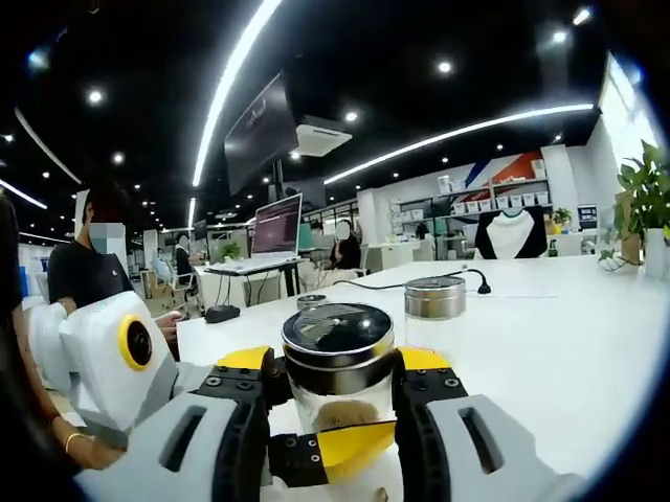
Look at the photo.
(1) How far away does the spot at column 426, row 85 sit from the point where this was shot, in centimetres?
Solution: 227 centimetres.
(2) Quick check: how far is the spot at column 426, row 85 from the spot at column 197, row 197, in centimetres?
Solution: 574 centimetres.
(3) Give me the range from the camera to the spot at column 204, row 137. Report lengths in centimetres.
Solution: 238 centimetres.
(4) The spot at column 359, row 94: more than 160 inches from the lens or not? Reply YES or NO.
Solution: NO.
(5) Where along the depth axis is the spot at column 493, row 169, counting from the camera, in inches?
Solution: 156 inches.
